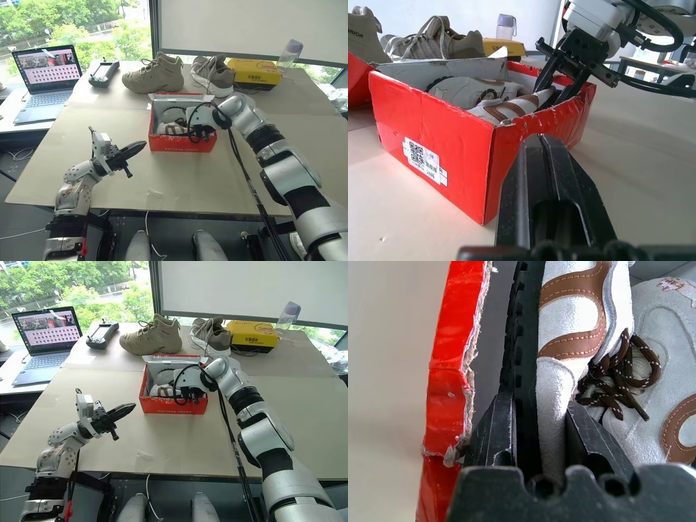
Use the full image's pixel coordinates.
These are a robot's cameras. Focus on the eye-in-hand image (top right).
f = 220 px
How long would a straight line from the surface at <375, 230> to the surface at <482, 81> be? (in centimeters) 17.2 cm
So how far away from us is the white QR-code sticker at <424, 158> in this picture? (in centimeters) 16.6 cm
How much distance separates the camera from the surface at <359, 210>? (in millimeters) 144 mm
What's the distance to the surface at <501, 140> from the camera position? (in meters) 0.126 m
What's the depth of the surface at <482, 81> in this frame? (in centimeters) 24.7 cm
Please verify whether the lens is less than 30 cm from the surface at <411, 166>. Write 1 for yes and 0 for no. 1
